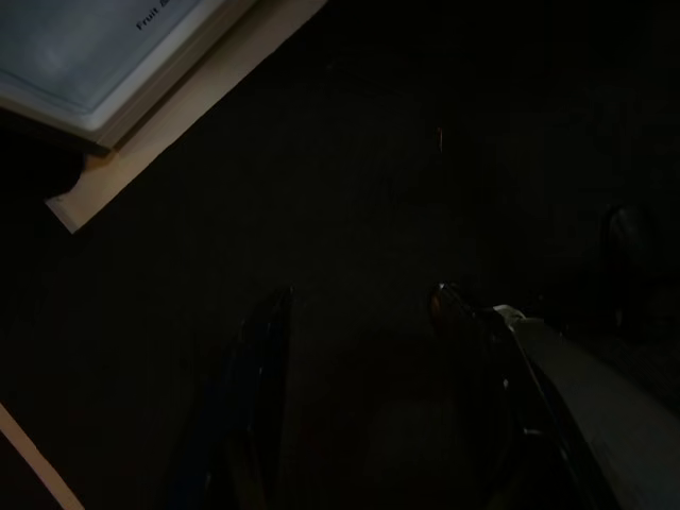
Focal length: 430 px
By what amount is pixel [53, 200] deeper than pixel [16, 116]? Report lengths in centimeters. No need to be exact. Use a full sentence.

The range offset of pixel [53, 200] beyond pixel [16, 116] is 20 centimeters.

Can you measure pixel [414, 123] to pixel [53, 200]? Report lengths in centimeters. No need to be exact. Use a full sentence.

The segment joining pixel [414, 123] and pixel [53, 200] has a length of 53 centimeters.

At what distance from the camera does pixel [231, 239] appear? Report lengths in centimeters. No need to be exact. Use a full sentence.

Pixel [231, 239] sits 61 centimeters from the camera.

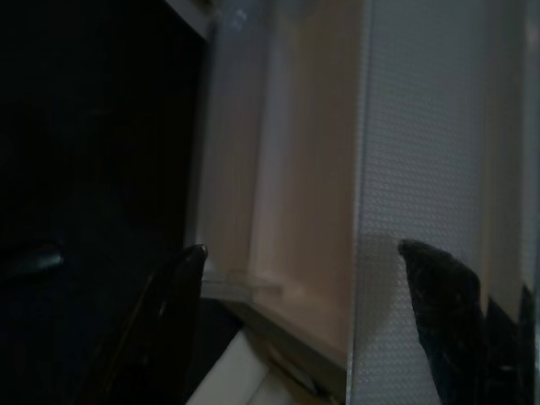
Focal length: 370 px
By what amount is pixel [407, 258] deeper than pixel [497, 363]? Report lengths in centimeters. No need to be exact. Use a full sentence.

The range offset of pixel [407, 258] beyond pixel [497, 363] is 4 centimeters.

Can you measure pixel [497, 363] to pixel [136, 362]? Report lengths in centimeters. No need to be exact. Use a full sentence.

The segment joining pixel [497, 363] and pixel [136, 362] has a length of 7 centimeters.

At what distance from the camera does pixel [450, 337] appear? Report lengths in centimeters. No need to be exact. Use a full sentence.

Pixel [450, 337] sits 8 centimeters from the camera.

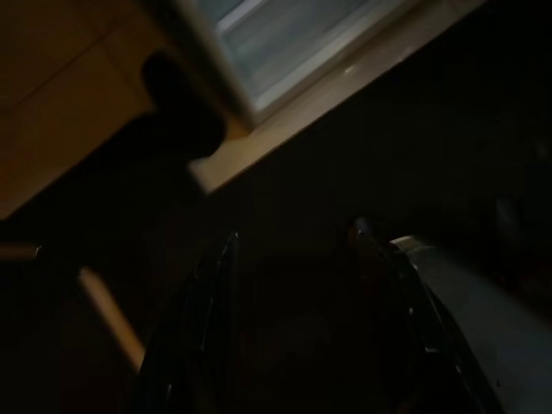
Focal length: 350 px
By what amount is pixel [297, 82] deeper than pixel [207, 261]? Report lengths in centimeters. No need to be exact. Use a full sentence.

The range offset of pixel [297, 82] beyond pixel [207, 261] is 45 centimeters.

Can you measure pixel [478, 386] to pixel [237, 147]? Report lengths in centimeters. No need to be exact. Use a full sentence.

The segment joining pixel [478, 386] and pixel [237, 147] has a length of 59 centimeters.

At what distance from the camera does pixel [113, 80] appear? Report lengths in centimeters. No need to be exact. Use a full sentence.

Pixel [113, 80] sits 63 centimeters from the camera.

